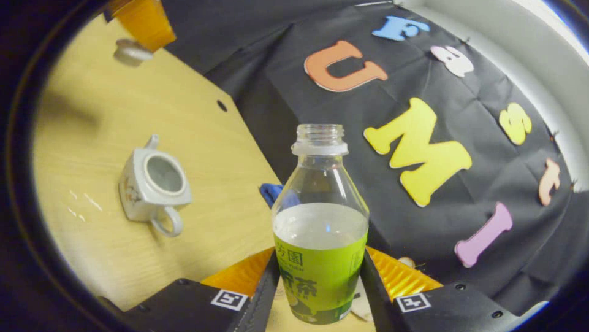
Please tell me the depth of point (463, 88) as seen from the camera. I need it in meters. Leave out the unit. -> 0.596
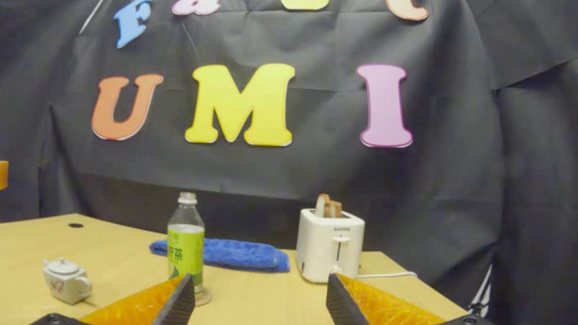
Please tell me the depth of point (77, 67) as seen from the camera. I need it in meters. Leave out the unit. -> 0.980
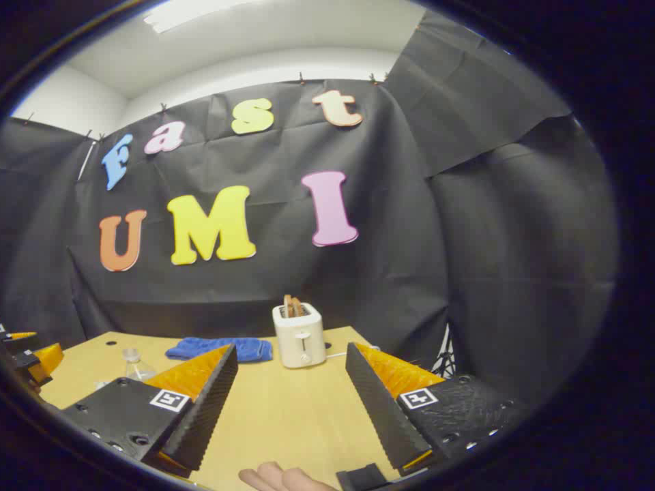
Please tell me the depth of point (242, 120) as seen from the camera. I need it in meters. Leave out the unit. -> 0.841
